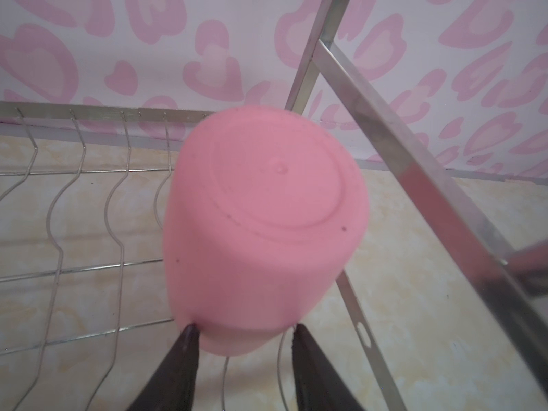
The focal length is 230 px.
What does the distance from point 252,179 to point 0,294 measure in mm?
219

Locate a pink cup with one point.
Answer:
(258, 228)

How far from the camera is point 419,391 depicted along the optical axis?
20.8cm

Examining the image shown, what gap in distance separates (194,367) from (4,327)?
0.166 metres

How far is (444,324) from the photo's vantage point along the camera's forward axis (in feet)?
0.827

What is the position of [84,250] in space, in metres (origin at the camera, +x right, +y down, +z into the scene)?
(-0.162, 0.036, 0.176)

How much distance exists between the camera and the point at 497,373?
241 mm

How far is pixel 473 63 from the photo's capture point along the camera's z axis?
305mm

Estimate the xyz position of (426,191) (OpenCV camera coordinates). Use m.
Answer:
(0.058, -0.005, 0.099)

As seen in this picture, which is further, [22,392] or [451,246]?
[22,392]

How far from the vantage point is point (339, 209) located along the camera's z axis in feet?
0.221

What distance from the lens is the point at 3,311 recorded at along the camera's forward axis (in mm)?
137

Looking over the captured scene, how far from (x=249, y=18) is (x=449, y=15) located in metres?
0.204

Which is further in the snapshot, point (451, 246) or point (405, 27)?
point (405, 27)

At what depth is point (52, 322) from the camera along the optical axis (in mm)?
144

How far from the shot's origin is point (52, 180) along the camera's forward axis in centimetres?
19.7

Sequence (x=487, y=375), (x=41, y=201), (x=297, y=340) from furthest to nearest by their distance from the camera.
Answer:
(x=487, y=375) → (x=41, y=201) → (x=297, y=340)

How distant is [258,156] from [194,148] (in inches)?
0.75
